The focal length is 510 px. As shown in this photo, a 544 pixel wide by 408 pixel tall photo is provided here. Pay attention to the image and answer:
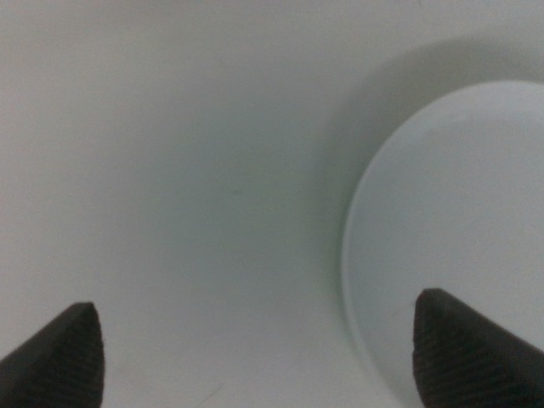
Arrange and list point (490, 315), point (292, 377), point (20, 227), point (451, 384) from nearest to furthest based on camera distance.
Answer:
point (451, 384), point (20, 227), point (292, 377), point (490, 315)

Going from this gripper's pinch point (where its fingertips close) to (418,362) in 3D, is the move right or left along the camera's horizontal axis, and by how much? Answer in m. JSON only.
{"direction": "right", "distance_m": 0.034}

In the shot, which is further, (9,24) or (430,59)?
(430,59)

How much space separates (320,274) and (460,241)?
0.080 metres

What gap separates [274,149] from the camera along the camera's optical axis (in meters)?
0.265

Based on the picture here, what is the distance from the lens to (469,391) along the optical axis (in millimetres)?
95

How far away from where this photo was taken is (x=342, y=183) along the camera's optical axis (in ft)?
0.881

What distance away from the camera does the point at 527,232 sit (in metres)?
0.288

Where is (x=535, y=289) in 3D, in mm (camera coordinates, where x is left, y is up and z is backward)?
(-142, -46, -284)

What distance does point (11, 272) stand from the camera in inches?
8.95

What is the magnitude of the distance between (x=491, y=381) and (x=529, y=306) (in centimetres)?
22.0

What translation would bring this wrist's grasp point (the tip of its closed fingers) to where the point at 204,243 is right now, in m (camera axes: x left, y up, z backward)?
(0.032, 0.010, -0.133)

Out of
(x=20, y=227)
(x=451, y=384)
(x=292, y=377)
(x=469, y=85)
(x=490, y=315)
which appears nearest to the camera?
(x=451, y=384)

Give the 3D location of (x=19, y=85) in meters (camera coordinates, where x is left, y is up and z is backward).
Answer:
(0.119, 0.056, -0.239)

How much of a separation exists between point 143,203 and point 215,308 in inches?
2.45

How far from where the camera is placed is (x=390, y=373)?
258 millimetres

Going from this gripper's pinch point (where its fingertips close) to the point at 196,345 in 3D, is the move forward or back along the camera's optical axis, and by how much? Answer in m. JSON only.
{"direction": "forward", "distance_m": 0.126}

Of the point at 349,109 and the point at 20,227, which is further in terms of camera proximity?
the point at 349,109

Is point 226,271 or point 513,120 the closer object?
point 226,271

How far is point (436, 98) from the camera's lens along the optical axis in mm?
290

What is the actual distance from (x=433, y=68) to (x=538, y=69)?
0.068 meters

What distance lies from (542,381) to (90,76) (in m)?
0.230

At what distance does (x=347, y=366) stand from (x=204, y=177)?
0.117m

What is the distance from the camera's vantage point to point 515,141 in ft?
0.971

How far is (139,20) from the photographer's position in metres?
0.257

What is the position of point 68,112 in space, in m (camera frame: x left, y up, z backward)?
(0.097, 0.044, -0.243)

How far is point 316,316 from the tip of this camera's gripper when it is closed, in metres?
0.142
